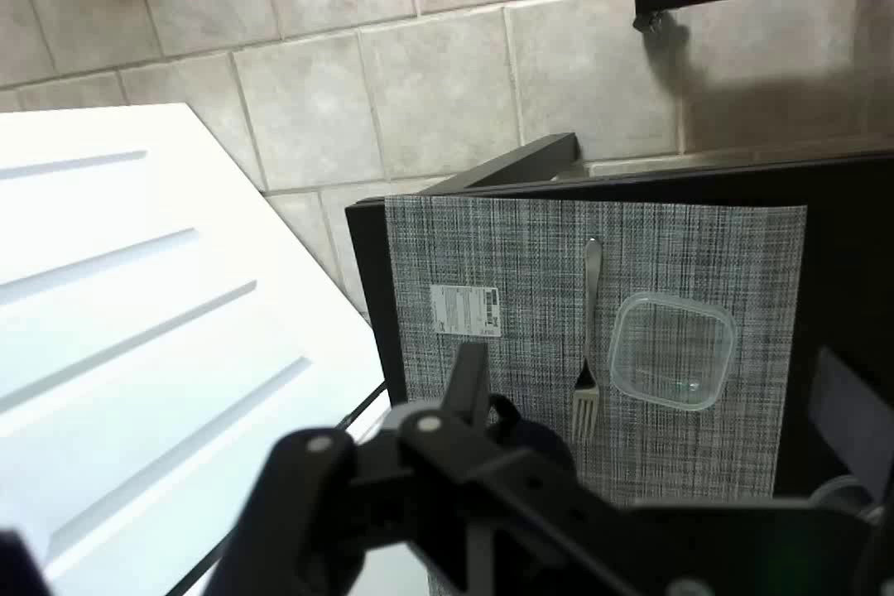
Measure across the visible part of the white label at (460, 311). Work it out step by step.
Actual size ≈ 6.2 cm
Edges: (432, 311), (500, 311)
Size in the image = 500 − 432 = 68 px
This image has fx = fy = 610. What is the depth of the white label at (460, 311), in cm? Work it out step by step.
Depth = focal length × actual size ÷ size in the image = 610 × 6.2 ÷ 68 = 55.6 cm
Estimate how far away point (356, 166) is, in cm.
130.0
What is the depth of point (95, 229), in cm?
103.0
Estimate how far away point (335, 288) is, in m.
1.403
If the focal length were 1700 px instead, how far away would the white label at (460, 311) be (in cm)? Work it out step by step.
Depth = focal length × actual size ÷ size in the image = 1700 × 6.2 ÷ 68 = 155.0 cm
